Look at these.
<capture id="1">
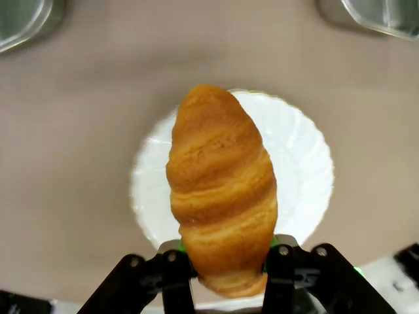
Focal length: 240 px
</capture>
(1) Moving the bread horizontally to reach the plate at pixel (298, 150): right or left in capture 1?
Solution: right
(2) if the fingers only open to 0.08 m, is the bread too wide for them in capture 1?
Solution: no
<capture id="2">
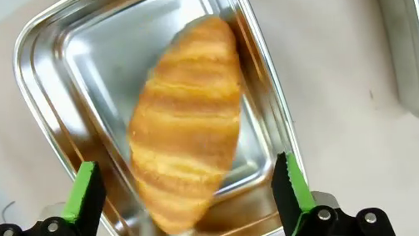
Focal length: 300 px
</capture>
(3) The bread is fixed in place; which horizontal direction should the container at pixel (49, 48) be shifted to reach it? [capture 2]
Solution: right
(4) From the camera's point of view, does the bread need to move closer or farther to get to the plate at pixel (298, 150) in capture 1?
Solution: farther
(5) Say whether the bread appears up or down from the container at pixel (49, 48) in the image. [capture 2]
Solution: down
